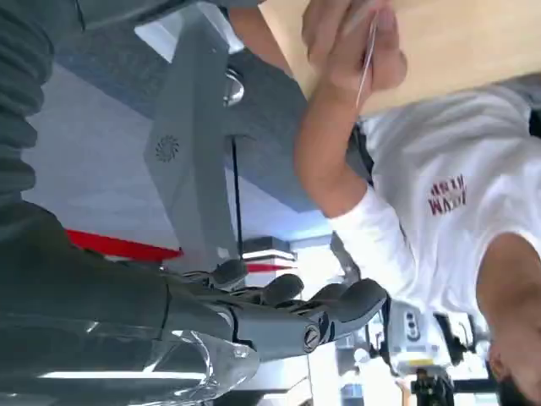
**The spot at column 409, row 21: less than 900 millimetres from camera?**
yep

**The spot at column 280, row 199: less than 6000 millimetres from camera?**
yep

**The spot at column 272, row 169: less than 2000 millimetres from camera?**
nope

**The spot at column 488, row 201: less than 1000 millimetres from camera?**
yep

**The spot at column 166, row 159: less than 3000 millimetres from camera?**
yep

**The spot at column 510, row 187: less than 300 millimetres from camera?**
nope

